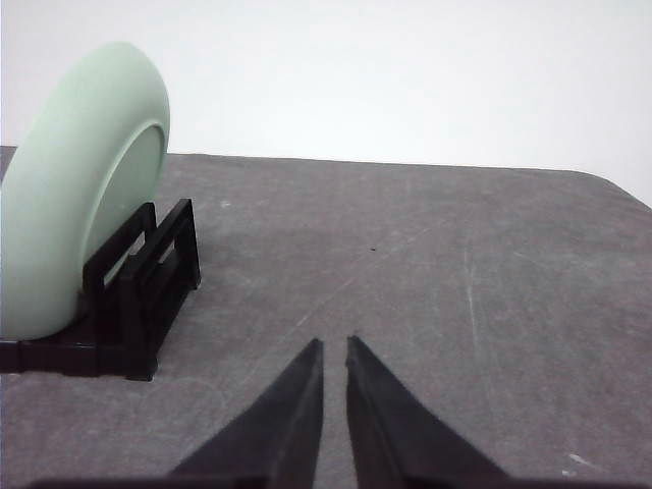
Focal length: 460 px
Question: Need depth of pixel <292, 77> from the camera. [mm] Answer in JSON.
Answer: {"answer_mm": 665}

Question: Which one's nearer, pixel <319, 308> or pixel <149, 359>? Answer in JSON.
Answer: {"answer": "pixel <149, 359>"}

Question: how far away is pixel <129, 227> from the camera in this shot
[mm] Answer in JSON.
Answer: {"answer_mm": 307}

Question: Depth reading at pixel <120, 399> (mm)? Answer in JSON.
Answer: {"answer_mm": 278}

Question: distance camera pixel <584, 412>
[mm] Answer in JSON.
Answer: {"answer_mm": 286}

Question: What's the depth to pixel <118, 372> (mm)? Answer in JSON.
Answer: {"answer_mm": 294}

